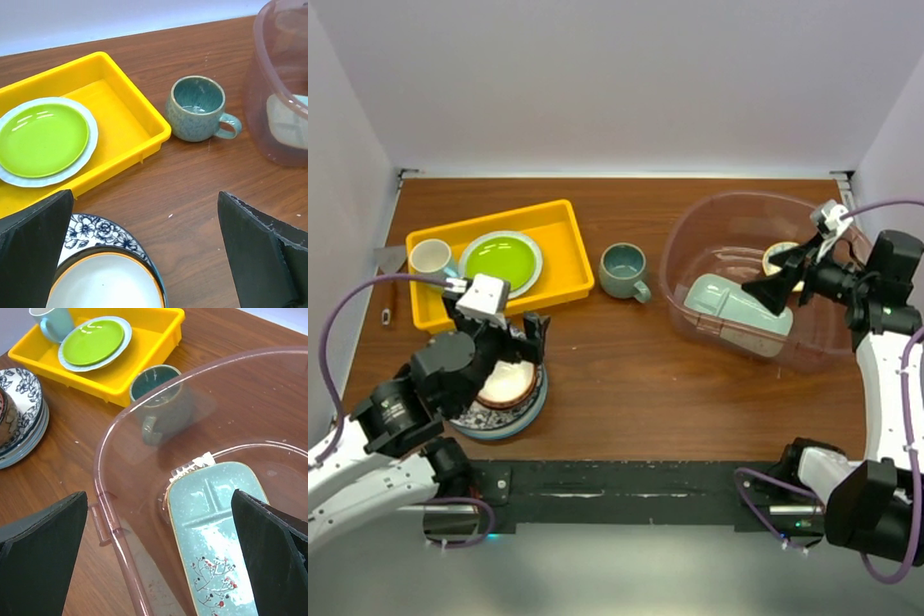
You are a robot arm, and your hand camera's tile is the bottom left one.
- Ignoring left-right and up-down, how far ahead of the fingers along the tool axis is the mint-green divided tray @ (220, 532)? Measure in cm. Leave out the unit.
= 7.4
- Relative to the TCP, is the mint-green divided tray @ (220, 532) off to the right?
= Yes.
